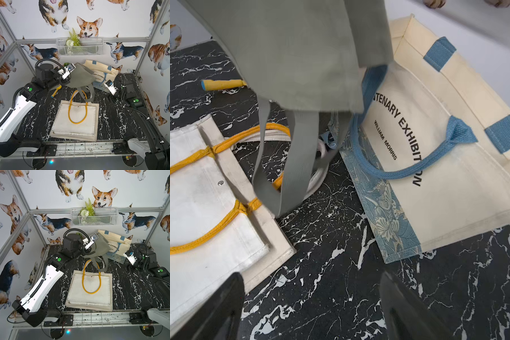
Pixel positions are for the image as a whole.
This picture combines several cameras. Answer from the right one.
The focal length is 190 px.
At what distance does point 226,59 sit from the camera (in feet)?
1.82

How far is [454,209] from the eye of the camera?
0.25 meters

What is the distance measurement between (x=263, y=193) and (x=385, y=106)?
9.87 inches

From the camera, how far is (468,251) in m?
0.43

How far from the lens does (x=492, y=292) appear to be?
0.40 meters

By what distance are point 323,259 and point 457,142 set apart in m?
0.27

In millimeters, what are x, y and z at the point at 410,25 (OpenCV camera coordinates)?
(120, -239, 360)

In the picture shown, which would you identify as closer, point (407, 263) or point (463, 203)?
point (463, 203)

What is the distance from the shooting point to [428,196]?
0.923ft

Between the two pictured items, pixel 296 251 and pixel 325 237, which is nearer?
pixel 296 251

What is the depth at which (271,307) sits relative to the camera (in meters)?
0.08

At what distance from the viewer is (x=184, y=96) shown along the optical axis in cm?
44.8

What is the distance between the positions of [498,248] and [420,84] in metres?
0.40

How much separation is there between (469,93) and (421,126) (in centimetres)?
10.4

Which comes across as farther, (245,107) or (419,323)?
(245,107)

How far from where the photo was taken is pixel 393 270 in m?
0.37

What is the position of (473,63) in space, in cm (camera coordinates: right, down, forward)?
(25.3, -19.2, 41.0)

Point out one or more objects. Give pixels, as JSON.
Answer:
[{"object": "hanging bag", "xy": [300, 52]}]
